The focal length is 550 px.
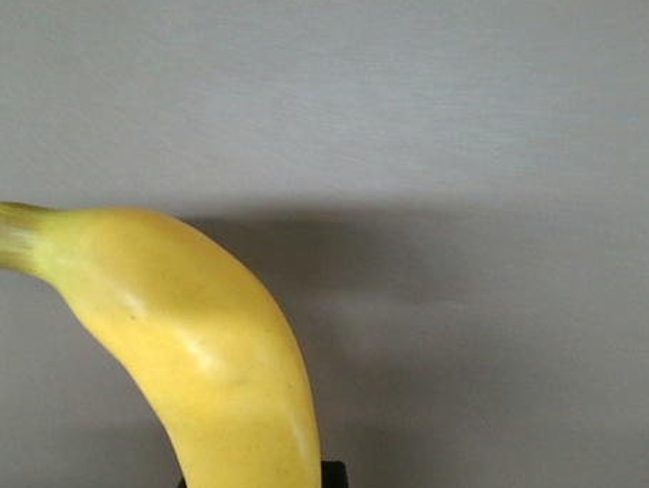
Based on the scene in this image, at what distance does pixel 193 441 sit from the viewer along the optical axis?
0.12 metres

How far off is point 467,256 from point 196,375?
105mm

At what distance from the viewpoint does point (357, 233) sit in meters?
0.18

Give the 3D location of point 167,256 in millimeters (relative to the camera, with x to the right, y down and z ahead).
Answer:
(-35, 3, 121)

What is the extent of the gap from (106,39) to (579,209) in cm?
16.2

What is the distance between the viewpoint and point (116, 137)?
0.18m

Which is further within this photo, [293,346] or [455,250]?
[455,250]

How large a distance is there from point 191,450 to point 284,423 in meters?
0.02

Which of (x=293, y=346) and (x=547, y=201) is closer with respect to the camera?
(x=293, y=346)

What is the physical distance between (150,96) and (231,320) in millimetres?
95

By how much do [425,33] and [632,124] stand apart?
71 mm

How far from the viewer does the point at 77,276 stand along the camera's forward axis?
0.395 feet

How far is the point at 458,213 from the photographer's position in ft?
0.60

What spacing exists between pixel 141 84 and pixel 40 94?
0.111 feet

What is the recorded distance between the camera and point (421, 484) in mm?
195

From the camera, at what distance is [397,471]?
0.638 ft

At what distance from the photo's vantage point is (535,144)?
0.593 ft

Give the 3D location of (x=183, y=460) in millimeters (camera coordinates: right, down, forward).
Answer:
(-33, 50, 122)

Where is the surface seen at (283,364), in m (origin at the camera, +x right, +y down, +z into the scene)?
(-0.009, 0.028, 0.124)

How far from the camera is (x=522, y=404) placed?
0.627ft
